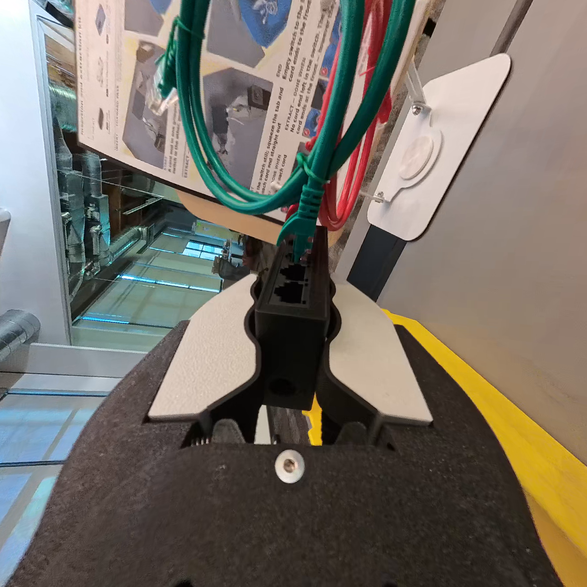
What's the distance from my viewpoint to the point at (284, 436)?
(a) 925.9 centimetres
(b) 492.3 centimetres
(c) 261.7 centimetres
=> (c) 261.7 centimetres
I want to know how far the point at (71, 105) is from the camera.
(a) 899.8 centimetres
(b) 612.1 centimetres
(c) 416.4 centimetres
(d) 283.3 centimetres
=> (d) 283.3 centimetres
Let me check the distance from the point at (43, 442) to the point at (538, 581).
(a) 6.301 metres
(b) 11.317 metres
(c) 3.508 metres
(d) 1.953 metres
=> (c) 3.508 metres
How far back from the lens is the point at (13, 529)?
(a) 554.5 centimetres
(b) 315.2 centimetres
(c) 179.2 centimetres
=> (c) 179.2 centimetres
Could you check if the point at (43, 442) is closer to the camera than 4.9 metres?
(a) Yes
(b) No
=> (a) Yes
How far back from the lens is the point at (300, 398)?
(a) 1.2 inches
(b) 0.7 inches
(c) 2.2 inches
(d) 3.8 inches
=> (d) 3.8 inches
